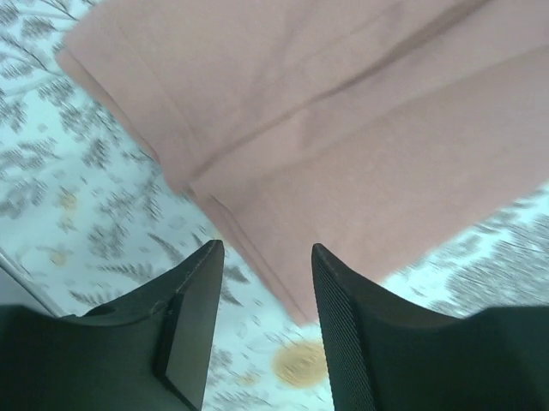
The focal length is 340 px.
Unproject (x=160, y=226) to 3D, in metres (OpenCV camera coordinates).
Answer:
(-0.067, 0.011, 0.211)

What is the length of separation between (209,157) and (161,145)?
0.028 meters

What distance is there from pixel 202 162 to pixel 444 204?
15.5cm

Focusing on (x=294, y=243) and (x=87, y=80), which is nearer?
(x=87, y=80)

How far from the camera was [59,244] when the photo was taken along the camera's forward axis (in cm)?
21.2

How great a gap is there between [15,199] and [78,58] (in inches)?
3.72

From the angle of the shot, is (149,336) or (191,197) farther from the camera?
(191,197)

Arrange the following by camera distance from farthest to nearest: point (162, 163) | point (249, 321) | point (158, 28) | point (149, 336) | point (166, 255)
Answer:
point (249, 321) > point (166, 255) > point (162, 163) > point (158, 28) > point (149, 336)

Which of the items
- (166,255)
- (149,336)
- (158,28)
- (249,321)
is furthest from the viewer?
(249,321)

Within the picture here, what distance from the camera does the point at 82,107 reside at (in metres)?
0.185

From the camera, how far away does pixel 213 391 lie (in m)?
0.260

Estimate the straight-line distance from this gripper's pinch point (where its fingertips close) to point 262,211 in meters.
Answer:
0.063

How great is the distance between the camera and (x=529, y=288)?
24.0 centimetres

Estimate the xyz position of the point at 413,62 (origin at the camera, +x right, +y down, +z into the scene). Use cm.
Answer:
(8.0, -8.1, 18.4)

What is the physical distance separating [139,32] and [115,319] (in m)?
0.161

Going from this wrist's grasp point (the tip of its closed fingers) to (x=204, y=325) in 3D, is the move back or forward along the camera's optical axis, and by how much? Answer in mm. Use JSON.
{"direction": "back", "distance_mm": 39}

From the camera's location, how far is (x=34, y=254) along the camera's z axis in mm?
214

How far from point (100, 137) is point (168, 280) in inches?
5.14

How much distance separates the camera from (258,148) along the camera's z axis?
19.7 cm

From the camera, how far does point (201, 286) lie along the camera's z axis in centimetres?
10.4

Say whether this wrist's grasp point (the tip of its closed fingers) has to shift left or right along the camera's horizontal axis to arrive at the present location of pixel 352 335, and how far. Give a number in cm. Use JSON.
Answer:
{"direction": "right", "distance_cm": 2.0}

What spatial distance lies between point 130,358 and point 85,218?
18.0 cm

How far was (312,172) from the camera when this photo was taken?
203 mm

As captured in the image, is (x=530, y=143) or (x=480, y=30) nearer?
(x=480, y=30)

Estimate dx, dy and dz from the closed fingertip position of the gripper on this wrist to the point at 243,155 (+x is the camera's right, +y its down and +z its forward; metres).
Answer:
(-0.013, -0.049, 0.049)

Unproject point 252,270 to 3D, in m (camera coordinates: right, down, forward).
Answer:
(-0.010, 0.041, 0.225)

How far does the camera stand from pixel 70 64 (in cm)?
17.5
